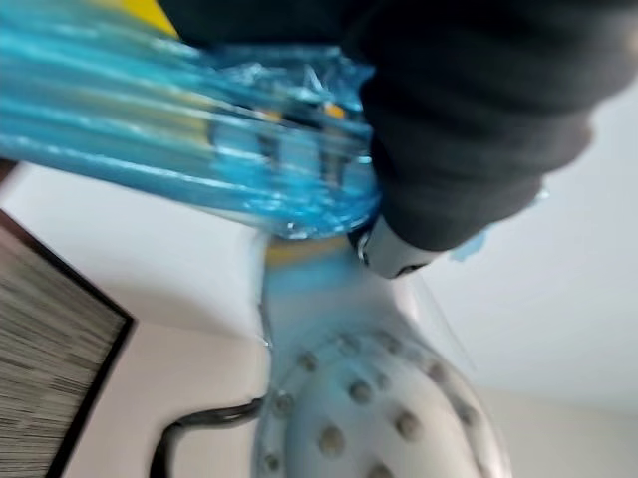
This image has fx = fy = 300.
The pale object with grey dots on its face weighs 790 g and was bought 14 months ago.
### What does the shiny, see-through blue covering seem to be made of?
Thin plastic film

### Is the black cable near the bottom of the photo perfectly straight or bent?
Bent

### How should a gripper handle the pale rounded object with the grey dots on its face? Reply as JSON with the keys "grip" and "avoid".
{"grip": "hold it gently but firmly by its narrower neck", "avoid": "pressing on the dotted face"}

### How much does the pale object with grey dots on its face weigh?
It weighs 790 g.

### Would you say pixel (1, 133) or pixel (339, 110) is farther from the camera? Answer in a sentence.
Between pixel (1, 133) and pixel (339, 110), the more distant from the lens is pixel (339, 110).

